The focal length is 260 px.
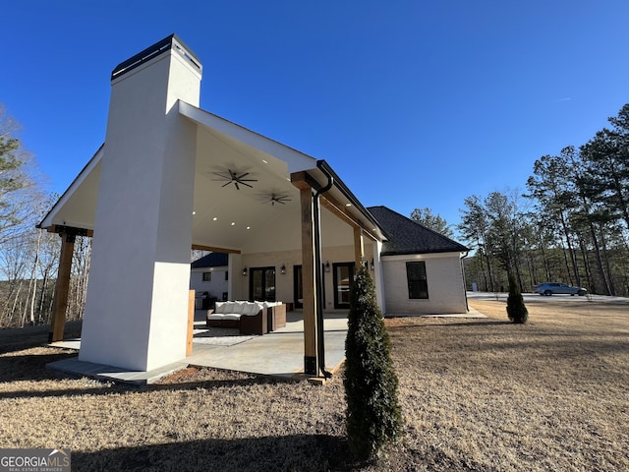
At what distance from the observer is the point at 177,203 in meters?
4.77

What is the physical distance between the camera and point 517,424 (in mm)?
2623

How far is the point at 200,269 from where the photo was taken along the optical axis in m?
16.3

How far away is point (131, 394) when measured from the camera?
11.4 ft

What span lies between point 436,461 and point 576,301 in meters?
21.6

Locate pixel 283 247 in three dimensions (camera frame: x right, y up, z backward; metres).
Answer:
(-1.55, -0.57, -13.26)

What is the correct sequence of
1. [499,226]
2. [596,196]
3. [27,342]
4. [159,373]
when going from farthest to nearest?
[499,226] > [596,196] > [27,342] > [159,373]

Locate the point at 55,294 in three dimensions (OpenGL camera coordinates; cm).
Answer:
(-624, -141, -636)

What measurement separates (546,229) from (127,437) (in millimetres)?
34050

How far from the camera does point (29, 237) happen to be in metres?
15.2

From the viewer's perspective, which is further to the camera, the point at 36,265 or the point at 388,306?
the point at 36,265

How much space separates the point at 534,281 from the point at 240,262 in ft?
113

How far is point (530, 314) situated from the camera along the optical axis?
10984 millimetres

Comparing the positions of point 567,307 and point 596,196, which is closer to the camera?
point 567,307

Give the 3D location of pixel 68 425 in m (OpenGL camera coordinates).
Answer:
(-2.53, -1.94, -2.71)

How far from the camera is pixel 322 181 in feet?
14.8

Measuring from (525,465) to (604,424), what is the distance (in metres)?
1.43

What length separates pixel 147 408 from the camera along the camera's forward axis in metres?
3.08

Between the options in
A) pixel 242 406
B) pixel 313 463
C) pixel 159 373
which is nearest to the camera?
pixel 313 463

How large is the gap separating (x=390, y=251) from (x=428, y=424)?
31.1 feet

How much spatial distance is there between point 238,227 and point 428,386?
10.1m

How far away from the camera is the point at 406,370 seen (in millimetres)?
4363

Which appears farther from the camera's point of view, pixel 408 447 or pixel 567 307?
pixel 567 307
